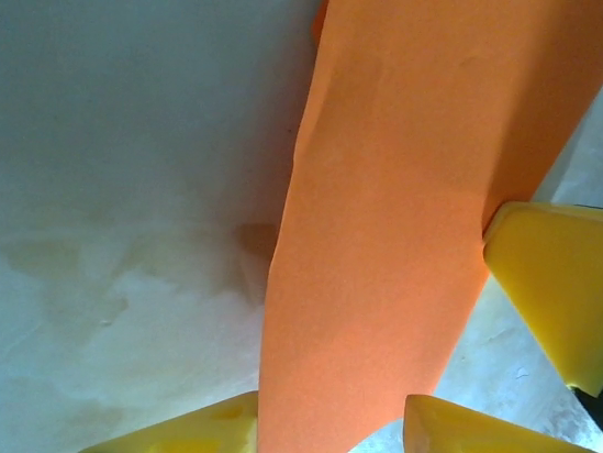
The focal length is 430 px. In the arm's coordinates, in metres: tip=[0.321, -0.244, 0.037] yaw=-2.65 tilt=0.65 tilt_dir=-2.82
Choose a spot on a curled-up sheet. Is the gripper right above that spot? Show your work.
Curled-up sheet: at (398, 208)
Going straight down, the gripper lands at: (289, 357)
Gap right in the picture ≈ 0.032 m
Gap up in the picture ≈ 0.033 m
Picture right, in the arm's axes = (cos(yaw), sin(yaw)) = (cos(-2.65), sin(-2.65)) = (-0.882, -0.472)
Picture up, in the arm's axes = (-sin(yaw), cos(yaw)) = (0.472, -0.882)
Move = gap right · picture right + gap up · picture up = 0.032 · (-0.882, -0.472) + 0.033 · (0.472, -0.882) = (-0.013, -0.044) m
New position = tip + move = (0.321, -0.244) + (-0.013, -0.044) = (0.308, -0.288) m
Distance to move = √((-0.013)² + (-0.044)²) = 0.046 m
Lined up (within 0.02 m)? 0.046 ≥ 0.02, so no
